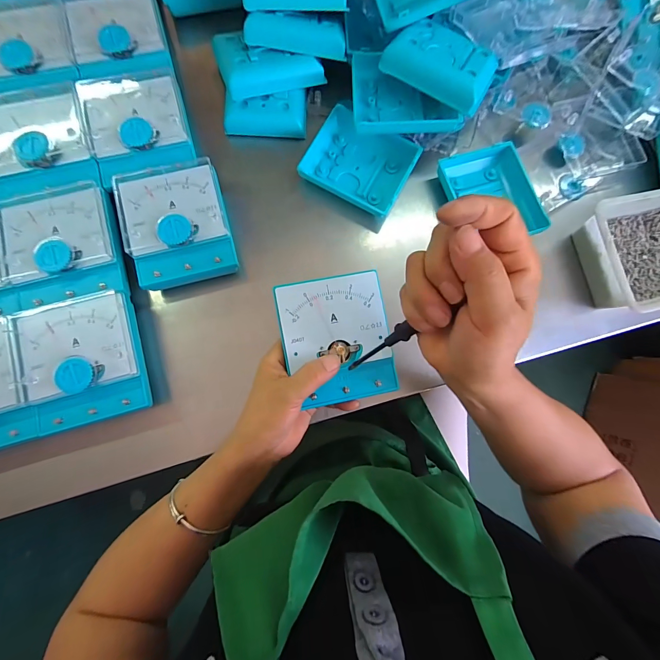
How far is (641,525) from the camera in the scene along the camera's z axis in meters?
0.236

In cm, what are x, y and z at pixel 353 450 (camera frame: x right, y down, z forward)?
(2.9, 14.9, 40.3)

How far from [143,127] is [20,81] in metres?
0.150

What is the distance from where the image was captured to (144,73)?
34.6cm

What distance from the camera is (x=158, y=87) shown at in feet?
1.132

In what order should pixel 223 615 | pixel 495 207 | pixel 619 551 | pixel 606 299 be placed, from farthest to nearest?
pixel 606 299
pixel 619 551
pixel 223 615
pixel 495 207

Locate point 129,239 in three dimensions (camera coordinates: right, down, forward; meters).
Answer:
(-0.197, -0.089, 0.317)

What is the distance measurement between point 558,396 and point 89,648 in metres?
1.369

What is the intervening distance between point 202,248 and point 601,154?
1.671 feet

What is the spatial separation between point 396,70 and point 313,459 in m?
0.448

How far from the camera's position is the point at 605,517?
24.7 centimetres

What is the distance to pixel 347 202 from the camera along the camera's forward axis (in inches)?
14.67

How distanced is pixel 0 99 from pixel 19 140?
6.7 centimetres

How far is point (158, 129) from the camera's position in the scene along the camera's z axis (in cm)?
33.8

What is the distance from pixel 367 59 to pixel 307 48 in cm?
6.7

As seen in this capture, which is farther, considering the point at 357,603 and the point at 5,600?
the point at 5,600

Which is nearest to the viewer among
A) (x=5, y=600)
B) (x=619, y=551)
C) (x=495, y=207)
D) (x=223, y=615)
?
(x=495, y=207)

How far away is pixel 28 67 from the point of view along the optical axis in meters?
0.338

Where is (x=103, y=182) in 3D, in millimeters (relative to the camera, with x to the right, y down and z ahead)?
(-233, -151, 330)

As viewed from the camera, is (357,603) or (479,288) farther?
(357,603)

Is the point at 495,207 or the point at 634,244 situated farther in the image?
the point at 634,244

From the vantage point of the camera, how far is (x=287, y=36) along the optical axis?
350mm

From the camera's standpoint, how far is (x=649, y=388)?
3.526 feet
